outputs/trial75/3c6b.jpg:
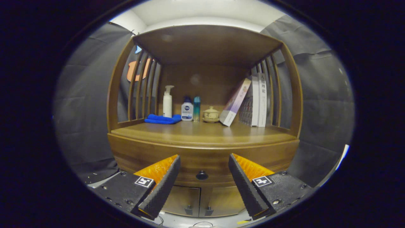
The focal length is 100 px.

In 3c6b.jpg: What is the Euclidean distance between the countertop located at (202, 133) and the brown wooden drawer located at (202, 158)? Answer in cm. 10.8
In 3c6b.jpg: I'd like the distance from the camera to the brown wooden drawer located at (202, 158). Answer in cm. 18.3
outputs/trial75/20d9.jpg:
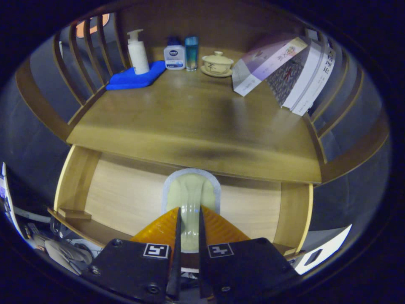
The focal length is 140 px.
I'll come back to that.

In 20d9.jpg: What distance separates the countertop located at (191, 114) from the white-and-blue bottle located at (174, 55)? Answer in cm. 24.1
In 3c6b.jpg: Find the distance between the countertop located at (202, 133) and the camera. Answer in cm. 28.3
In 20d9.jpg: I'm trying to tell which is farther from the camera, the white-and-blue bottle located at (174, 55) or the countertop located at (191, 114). white-and-blue bottle
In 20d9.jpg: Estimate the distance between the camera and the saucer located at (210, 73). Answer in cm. 30.1
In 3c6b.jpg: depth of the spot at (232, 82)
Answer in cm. 52.2
